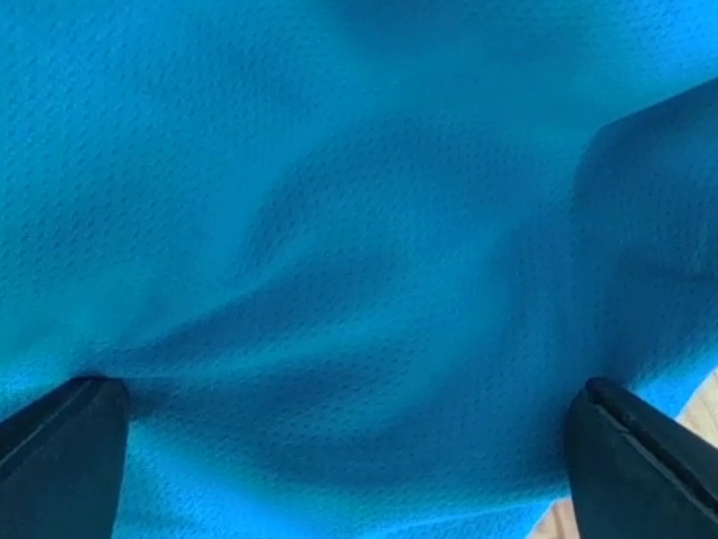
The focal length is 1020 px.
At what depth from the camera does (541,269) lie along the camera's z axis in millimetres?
154

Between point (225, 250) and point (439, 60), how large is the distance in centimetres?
3.9

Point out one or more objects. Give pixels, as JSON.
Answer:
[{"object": "cloth", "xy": [63, 30]}]

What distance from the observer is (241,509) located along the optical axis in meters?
0.157

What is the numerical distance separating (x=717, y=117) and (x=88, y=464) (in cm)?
10.0

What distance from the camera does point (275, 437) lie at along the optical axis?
0.153 metres

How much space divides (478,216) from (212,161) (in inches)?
1.60

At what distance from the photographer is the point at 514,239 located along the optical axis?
0.497 ft

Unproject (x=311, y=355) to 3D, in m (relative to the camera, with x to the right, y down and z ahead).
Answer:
(-0.007, 0.013, 0.149)

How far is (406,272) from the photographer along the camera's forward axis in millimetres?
148

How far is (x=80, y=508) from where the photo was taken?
12.8 cm

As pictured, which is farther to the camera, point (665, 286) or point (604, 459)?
point (665, 286)

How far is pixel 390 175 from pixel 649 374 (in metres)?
0.051

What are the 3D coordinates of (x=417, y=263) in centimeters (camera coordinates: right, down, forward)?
(0.8, -0.1, 14.8)

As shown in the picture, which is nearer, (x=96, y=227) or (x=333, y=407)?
(x=96, y=227)

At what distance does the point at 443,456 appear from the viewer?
0.513 ft

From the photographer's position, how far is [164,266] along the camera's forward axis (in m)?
0.138

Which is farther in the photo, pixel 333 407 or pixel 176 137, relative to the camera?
pixel 333 407
